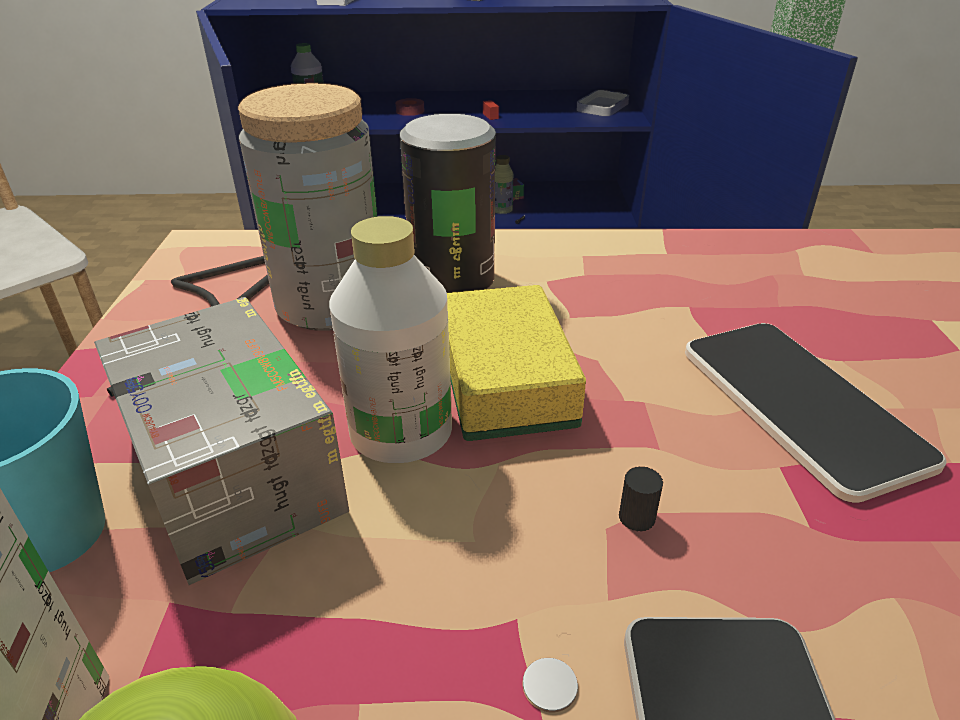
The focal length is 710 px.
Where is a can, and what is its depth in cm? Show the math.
Location: (451, 197)
Edges: (405, 203), (494, 203)
Apparent size = 494 - 405 = 89 px
Physical size: about 6.3 cm
Distance = focal length * physical size / apparent size = 710 * 6.3 / 89 = 50.3 cm
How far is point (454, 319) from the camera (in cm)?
44.9
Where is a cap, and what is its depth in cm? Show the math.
Location: (640, 498)
Edges: (634, 529), (646, 467)
Apparent size = sqrt((646 - 634)^2 + (529 - 467)^2) = 63 px
Physical size: about 3.2 cm
Distance = focal length * physical size / apparent size = 710 * 3.2 / 63 = 36.1 cm
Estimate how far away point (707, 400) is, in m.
0.440
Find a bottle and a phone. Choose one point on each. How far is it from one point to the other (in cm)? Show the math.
Bottle: at (392, 346), depth: about 35.0 cm
Phone: at (815, 413), depth: about 41.7 cm
Difference across the image: about 24.3 cm
Depth difference = 41.7 - 35.0 = 6.7 cm
Straight-line distance = sqrt(difference across the image^2 + depth difference^2) = sqrt(24.3^2 + 6.7^2) = 25.2 cm
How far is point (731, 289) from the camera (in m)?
0.548
